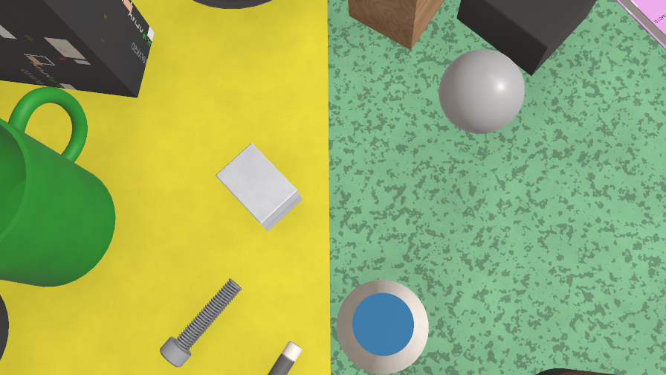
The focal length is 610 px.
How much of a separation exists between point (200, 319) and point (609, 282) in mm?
273

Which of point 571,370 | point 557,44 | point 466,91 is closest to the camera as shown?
point 571,370

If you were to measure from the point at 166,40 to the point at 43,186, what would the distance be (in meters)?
0.17

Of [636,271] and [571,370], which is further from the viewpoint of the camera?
[636,271]

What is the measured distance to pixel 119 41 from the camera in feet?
1.37

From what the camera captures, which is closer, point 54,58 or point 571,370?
point 571,370

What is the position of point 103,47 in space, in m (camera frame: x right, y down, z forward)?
(-0.151, -0.092, 0.398)

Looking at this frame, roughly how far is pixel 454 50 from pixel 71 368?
1.155 feet

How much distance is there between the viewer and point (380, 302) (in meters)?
0.30

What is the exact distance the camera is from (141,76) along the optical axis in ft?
1.51

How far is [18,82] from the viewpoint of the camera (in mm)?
467

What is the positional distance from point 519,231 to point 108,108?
31.4 cm

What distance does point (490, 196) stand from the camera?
0.42 m

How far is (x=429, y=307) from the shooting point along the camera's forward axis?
40.6 centimetres

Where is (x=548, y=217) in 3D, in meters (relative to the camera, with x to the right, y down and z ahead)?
(0.148, 0.021, 0.416)

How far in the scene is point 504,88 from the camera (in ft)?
1.26

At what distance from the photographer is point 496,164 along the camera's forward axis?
42.8 cm

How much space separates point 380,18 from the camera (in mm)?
438

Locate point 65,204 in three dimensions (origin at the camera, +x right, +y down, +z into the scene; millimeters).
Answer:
(-161, 11, 365)

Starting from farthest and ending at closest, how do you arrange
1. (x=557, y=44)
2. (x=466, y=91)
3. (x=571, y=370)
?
1. (x=557, y=44)
2. (x=466, y=91)
3. (x=571, y=370)

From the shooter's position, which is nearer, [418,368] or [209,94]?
[418,368]

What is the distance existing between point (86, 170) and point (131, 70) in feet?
0.27

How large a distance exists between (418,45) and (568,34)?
4.27 inches
